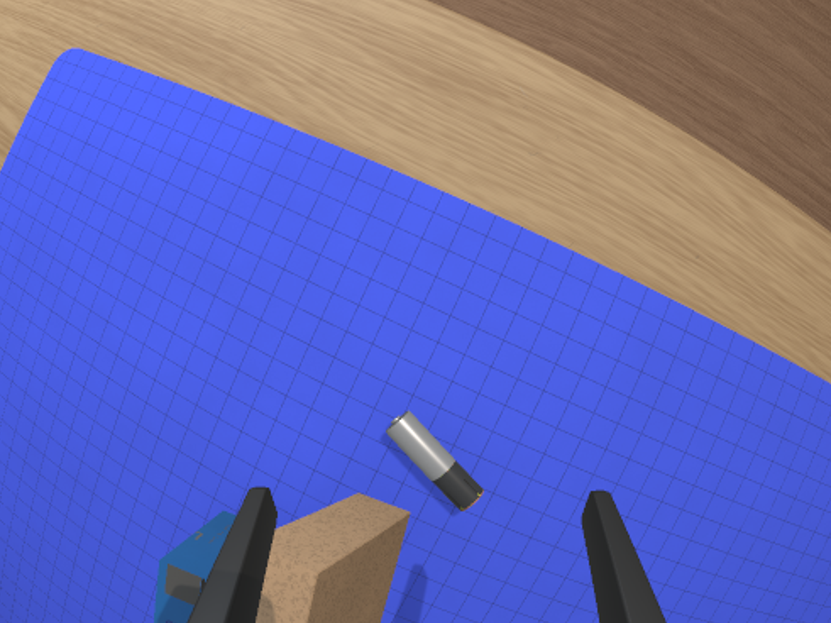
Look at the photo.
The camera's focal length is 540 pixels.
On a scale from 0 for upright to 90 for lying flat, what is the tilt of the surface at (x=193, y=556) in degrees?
0
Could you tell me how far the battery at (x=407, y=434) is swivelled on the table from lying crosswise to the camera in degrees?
48
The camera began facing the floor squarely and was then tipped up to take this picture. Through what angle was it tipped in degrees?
4
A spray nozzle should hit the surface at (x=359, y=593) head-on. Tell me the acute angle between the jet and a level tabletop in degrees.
17
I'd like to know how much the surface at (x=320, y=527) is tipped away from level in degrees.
90
